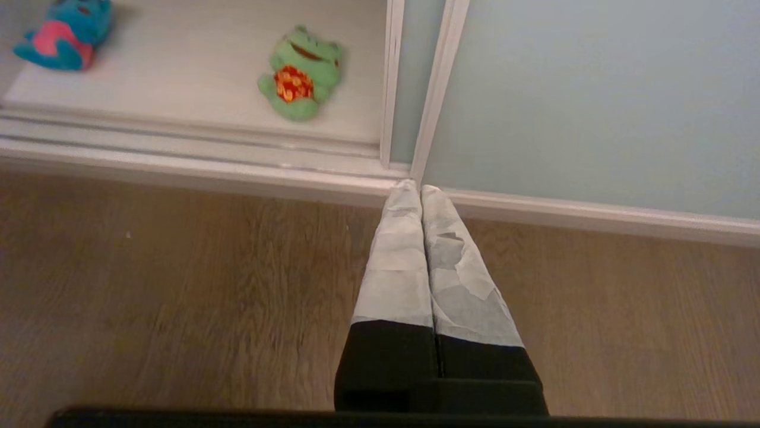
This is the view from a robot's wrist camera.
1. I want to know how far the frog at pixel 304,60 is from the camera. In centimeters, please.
68.5 cm.
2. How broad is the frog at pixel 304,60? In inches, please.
5.0 in.
